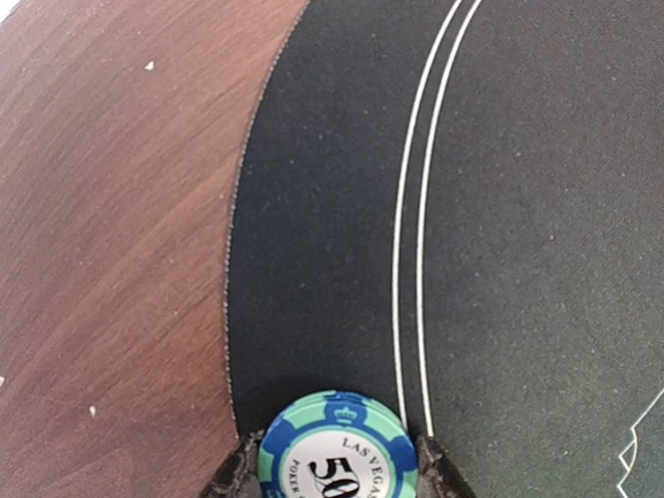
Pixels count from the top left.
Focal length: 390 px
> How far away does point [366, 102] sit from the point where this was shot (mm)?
The camera is 108 mm from point [366, 102].
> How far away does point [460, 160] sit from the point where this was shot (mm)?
The camera is 103 mm from point [460, 160].
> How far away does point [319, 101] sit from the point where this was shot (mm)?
The camera is 110 mm from point [319, 101].
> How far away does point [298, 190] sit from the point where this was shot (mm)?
The camera is 106 mm from point [298, 190].
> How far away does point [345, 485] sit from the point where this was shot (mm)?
The camera is 81 mm from point [345, 485].
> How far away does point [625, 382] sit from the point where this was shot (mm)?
The camera is 89 mm from point [625, 382].
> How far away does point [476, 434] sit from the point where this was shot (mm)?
I'd estimate 92 mm.
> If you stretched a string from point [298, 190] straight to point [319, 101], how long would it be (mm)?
Roughly 28 mm.
